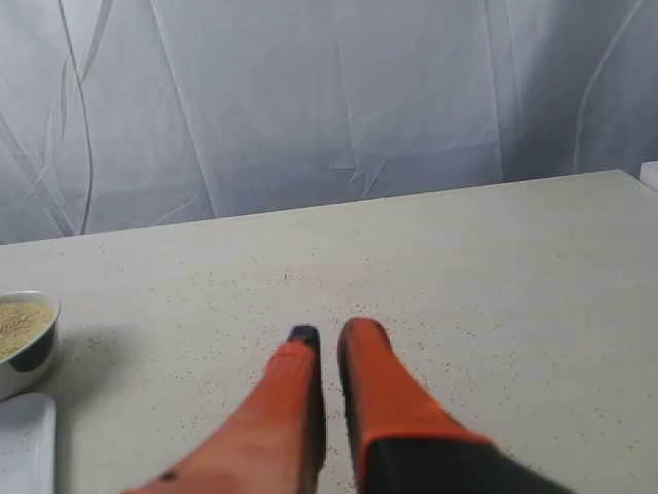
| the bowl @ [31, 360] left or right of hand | left |
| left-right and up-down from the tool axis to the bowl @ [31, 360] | 23.8 cm left, then 17.6 cm down |
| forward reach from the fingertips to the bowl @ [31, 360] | 25.4 cm |
